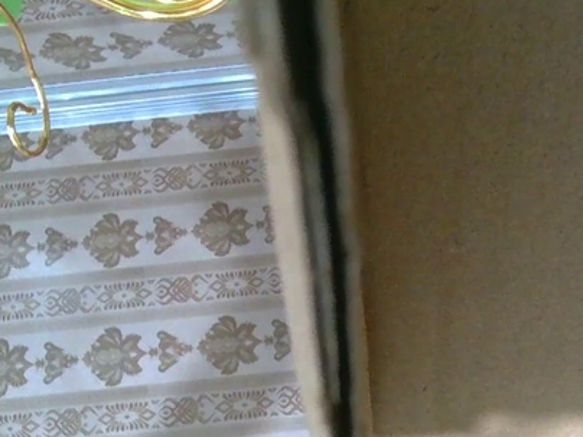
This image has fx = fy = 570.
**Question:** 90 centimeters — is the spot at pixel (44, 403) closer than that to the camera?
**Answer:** yes

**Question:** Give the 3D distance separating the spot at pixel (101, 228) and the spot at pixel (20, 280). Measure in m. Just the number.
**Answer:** 0.114

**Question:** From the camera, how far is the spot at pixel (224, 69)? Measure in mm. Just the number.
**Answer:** 720

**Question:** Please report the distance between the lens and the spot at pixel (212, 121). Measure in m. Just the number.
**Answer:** 0.744

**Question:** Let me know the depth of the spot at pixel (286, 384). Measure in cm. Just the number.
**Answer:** 63.9

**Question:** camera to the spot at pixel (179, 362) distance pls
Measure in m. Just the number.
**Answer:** 0.658

